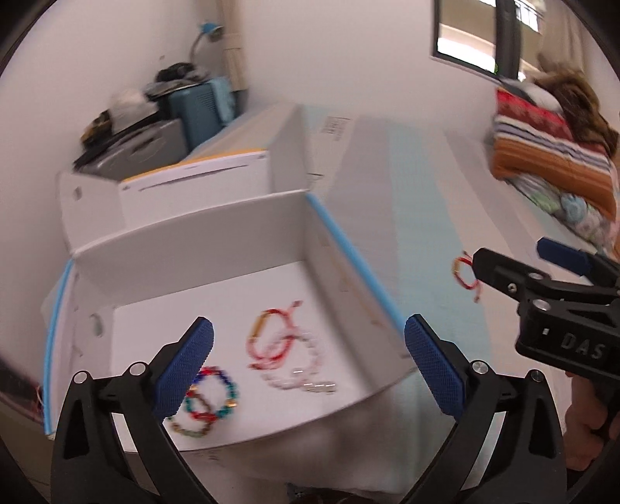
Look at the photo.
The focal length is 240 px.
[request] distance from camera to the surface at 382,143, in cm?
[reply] Approx. 81.8 centimetres
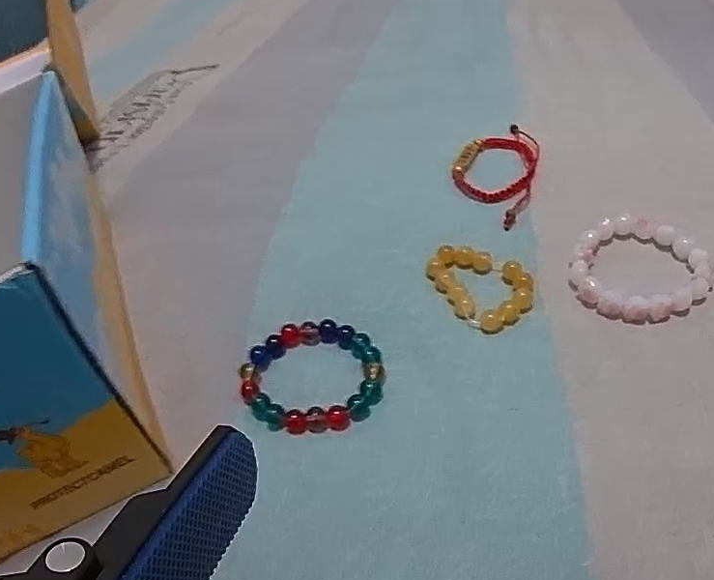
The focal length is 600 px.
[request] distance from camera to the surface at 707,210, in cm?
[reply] Approx. 29.9 centimetres
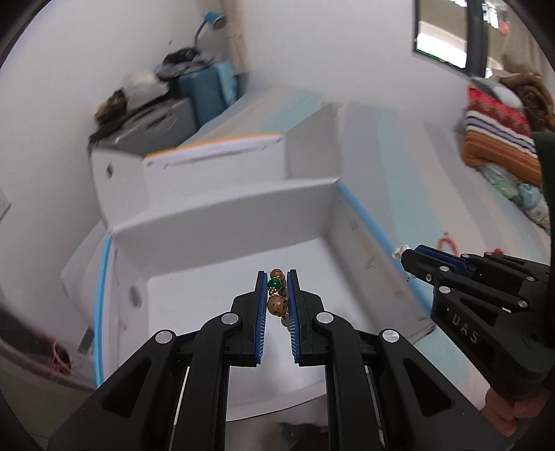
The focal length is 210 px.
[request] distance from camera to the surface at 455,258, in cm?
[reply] Approx. 11.6 centimetres
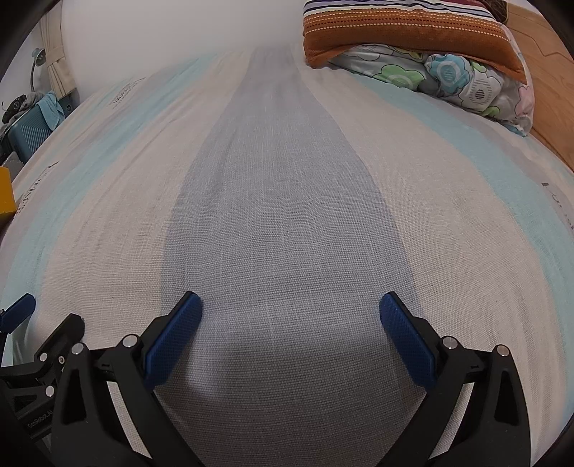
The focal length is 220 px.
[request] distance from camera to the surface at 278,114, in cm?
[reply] Approx. 25.4 centimetres
